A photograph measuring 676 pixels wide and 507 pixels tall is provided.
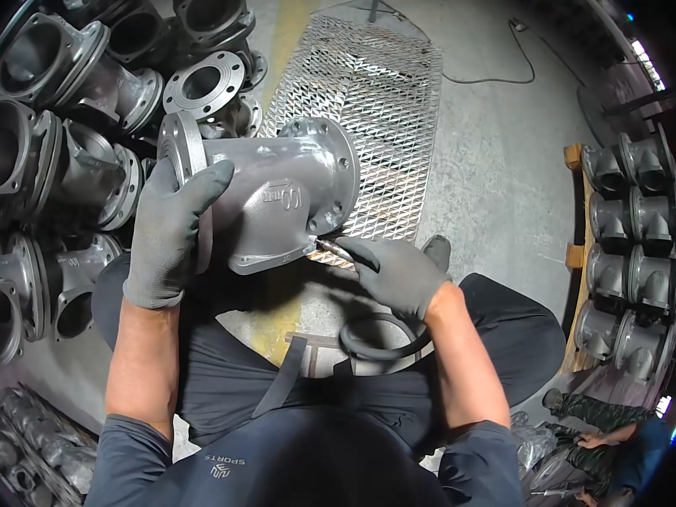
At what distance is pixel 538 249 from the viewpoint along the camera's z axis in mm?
817

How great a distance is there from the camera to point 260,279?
2.270ft

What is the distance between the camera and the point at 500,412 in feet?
0.77

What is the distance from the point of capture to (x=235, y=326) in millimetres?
726

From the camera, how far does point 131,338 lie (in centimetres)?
18.5

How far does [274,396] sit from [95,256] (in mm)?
521

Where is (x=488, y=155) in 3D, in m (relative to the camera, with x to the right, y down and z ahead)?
(0.549, -0.354, 0.774)

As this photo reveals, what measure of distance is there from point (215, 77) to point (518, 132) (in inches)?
43.32

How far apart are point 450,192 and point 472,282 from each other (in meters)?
0.32

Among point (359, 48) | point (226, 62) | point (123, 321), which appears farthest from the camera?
point (359, 48)

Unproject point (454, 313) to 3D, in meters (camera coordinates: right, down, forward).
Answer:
(0.136, 0.068, 0.274)

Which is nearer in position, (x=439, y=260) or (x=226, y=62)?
(x=226, y=62)

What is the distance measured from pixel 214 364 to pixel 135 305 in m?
0.17

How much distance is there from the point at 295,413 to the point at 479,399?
23.4 centimetres

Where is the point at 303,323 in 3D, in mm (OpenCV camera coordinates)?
(-100, 203, 735)

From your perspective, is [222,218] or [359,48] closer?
[222,218]

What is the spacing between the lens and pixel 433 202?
76.0cm

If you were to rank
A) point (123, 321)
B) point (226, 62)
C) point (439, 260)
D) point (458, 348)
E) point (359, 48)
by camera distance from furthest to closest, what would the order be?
point (439, 260)
point (359, 48)
point (226, 62)
point (458, 348)
point (123, 321)

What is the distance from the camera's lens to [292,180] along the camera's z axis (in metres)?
0.34

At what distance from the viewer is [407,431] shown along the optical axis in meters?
0.33

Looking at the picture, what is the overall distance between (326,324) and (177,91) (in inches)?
29.79

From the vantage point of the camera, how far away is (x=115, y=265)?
0.24m

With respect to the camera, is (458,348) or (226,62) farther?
(226,62)
